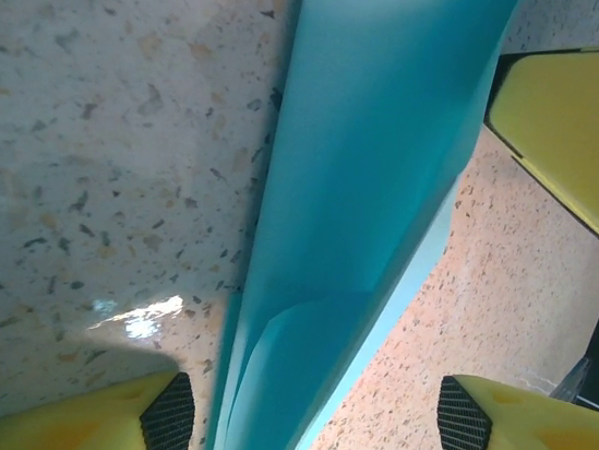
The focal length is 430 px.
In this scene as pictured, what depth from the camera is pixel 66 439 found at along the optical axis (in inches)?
2.56

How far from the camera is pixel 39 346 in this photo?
70 mm

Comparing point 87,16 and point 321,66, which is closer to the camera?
point 87,16

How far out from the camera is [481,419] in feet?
0.227

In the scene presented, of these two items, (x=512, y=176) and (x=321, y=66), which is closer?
(x=321, y=66)

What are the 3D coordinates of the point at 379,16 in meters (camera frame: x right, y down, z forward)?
(0.018, -0.047, 0.097)

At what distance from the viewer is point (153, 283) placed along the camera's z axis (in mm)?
81

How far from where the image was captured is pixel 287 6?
0.275 feet

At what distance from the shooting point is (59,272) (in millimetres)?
69

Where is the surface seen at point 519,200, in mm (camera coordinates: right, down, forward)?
(108, -12, 204)

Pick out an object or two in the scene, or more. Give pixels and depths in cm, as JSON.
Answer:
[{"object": "folded paper", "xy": [364, 193], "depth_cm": 11.1}]

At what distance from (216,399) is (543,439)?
7.0cm

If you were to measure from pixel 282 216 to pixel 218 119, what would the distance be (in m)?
0.026

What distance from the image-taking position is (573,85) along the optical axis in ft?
0.259

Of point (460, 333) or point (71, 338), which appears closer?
point (71, 338)

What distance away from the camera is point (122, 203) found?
73 millimetres

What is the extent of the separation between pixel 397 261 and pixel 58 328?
0.091 metres
